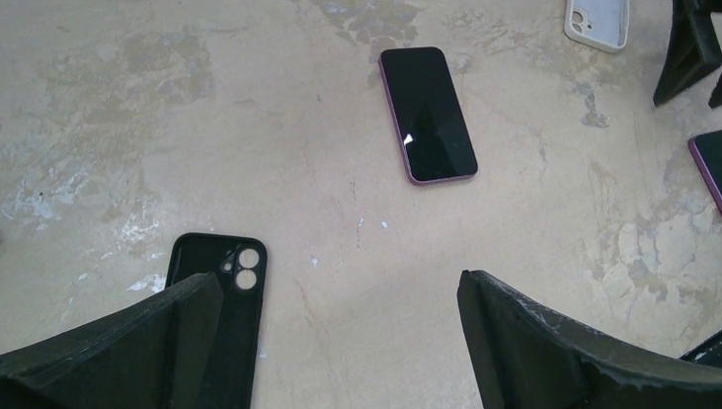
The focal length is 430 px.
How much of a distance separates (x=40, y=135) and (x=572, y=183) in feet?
1.621

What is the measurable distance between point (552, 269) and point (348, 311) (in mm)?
201

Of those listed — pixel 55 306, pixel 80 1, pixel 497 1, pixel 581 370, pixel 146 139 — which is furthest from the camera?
pixel 497 1

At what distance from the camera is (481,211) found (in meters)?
0.405

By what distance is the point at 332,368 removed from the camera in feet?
1.126

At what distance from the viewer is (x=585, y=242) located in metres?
0.416

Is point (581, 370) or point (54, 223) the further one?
point (54, 223)

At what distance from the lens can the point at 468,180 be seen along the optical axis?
413 mm

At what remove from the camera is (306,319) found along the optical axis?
35.1 cm

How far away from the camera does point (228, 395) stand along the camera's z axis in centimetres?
32.2

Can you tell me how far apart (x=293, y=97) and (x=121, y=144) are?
0.156m

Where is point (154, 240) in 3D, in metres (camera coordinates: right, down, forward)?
(-0.170, 0.030, 0.347)

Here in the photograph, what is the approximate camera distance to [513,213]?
1.348ft

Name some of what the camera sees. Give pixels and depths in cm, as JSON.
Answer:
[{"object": "pale white phone case", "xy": [598, 5], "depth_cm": 50.9}]

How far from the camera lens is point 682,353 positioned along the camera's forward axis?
0.401 m

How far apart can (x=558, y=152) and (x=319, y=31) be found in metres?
0.276

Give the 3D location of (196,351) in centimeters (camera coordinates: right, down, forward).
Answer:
(-5.0, 4.4, 12.7)

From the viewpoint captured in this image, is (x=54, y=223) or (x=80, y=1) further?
(x=80, y=1)
